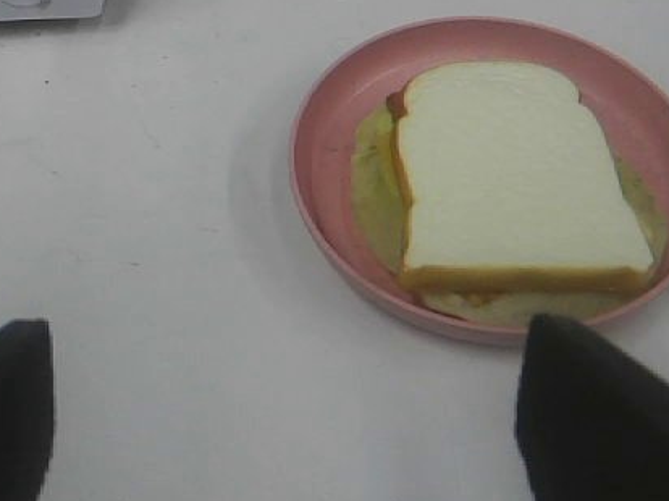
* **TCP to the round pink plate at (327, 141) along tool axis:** 0.322 m
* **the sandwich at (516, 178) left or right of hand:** right
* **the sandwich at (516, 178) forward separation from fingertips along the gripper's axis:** 0.247 m
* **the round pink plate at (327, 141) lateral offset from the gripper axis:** right by 0.030 m
